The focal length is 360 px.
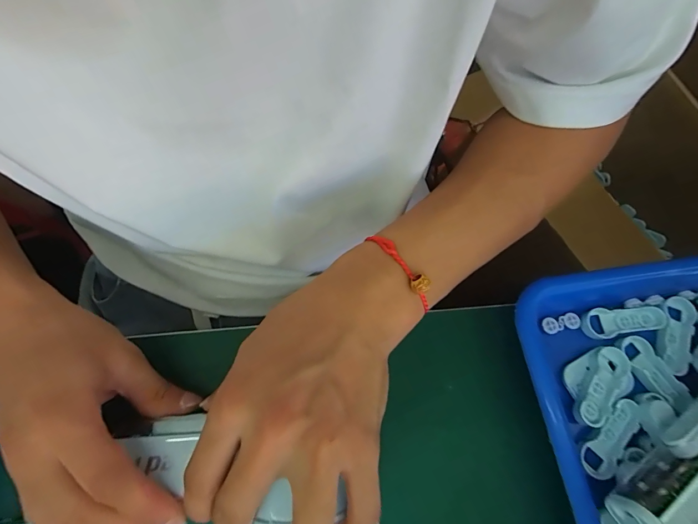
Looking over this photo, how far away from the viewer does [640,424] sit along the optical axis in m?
0.21

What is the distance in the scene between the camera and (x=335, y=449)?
5.71 inches

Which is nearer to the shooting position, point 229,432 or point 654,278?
point 229,432

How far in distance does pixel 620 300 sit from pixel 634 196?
2.272 feet

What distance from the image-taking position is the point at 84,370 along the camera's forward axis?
0.18m

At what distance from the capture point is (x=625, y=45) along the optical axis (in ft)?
0.58

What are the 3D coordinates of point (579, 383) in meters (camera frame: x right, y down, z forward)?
(0.140, 0.074, 0.219)

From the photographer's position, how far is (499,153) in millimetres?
196

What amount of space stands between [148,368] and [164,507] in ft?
0.23

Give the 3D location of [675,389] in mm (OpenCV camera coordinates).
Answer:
(194, 76, 214)

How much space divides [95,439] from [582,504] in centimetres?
23.8

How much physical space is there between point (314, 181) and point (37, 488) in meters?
0.19

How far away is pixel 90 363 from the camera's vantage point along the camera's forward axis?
0.18 metres

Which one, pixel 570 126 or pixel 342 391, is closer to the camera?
pixel 342 391

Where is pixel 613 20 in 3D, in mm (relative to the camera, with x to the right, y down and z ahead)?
(127, -116, 173)

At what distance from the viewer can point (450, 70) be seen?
0.498 feet

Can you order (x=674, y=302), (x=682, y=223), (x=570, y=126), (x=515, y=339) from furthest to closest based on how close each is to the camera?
(x=682, y=223) > (x=674, y=302) > (x=515, y=339) > (x=570, y=126)

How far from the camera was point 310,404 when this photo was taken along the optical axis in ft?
0.48

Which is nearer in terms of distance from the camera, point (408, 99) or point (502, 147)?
point (408, 99)

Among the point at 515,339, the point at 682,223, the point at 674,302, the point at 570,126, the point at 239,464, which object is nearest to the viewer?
the point at 239,464

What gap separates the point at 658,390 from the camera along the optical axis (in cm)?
21.4

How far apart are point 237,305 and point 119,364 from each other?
0.10 meters

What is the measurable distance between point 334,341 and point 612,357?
7.14 inches
